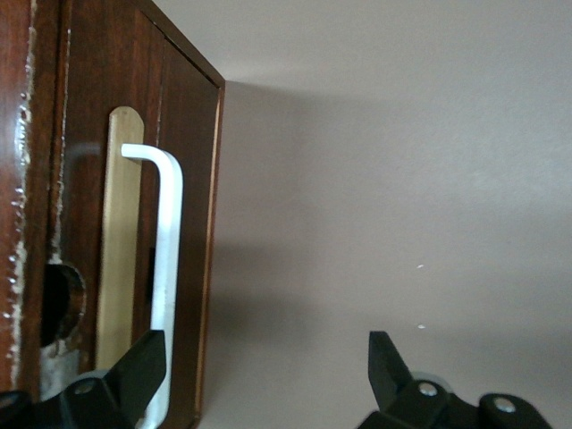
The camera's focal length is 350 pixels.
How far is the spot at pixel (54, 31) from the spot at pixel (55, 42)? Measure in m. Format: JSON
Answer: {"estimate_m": 0.004}
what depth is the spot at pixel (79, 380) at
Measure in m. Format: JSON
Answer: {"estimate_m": 0.106}
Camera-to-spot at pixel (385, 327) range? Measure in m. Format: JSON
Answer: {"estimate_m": 0.320}
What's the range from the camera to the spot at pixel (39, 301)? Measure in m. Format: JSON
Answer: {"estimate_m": 0.147}
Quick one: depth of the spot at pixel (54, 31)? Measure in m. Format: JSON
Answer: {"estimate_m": 0.144}
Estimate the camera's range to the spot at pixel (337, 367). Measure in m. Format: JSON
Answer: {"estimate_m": 0.328}
